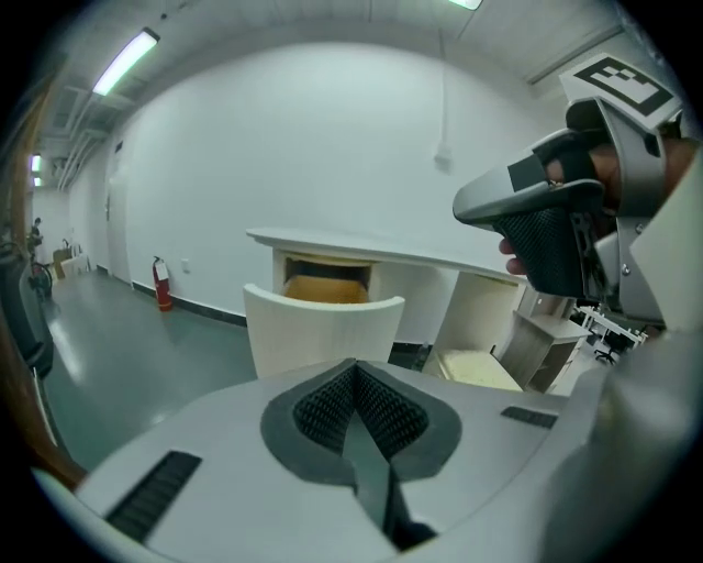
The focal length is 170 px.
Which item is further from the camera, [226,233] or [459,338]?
[226,233]

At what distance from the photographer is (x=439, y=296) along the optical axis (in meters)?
1.005

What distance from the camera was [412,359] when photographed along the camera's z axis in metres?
1.060

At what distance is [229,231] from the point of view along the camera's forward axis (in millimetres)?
906

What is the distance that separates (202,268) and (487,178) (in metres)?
1.514

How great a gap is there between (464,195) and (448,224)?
0.963 metres

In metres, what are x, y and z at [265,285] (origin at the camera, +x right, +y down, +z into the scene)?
(-0.576, 0.030, 1.012)

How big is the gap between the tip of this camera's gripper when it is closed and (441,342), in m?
0.838

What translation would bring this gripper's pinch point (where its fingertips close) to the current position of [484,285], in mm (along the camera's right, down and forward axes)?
(512, -35, 443)

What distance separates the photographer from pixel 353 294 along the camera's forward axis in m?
0.523

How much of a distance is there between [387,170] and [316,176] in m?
0.389

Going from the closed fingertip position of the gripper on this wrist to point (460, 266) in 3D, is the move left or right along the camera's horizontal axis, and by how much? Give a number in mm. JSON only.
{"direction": "right", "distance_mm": 301}

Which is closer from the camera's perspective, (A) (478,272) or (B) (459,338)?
(A) (478,272)

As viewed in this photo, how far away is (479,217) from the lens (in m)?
0.097

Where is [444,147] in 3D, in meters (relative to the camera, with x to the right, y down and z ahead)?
(0.524, -0.766, 0.728)

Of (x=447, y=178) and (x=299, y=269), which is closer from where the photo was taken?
(x=299, y=269)

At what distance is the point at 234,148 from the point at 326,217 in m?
0.784

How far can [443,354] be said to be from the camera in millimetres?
545

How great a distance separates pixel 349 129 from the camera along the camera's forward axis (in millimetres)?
734

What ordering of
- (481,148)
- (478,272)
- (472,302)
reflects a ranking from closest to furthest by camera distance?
(478,272) → (472,302) → (481,148)

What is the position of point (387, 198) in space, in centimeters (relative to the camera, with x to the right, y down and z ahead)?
(18.9, -45.7, 85.2)

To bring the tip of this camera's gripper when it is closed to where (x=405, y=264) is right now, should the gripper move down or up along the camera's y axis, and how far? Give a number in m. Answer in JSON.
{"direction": "up", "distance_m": 0.150}

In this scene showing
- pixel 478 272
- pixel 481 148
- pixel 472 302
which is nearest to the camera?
pixel 478 272

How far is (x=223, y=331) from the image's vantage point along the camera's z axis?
103.4cm

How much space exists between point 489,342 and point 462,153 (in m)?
1.070

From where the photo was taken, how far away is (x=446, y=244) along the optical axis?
921 mm

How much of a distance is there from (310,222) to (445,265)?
2.438 feet
